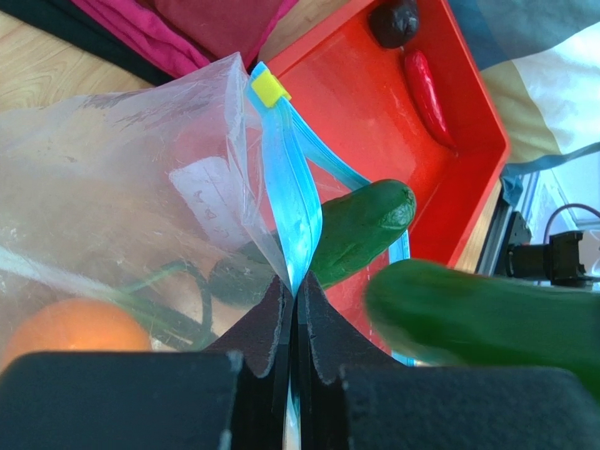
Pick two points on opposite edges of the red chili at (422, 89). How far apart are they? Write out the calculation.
True size ≈ 13.8 cm
Edge pixels: (410, 52), (441, 144)
Size in pixels = √((441 - 410)² + (144 - 52)²) = 97 px
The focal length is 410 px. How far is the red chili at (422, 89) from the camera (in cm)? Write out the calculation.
Depth = focal length × true size / size in pixels = 410 × 13.8 / 97 = 58.3 cm
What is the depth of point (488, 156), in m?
0.57
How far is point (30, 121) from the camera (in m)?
0.28
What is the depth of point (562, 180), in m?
0.88
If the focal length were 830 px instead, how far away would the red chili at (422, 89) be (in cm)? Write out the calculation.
Depth = focal length × true size / size in pixels = 830 × 13.8 / 97 = 118.1 cm
